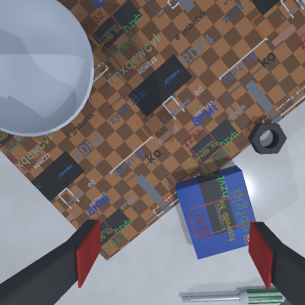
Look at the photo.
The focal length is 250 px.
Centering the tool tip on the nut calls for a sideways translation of 4.3 inches right.
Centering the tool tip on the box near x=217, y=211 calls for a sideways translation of 1.8 inches right.
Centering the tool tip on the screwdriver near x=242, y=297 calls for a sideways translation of 3.2 inches right.
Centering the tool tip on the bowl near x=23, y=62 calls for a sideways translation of 6.4 inches left.
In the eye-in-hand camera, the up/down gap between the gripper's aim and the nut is 1.7 inches up.
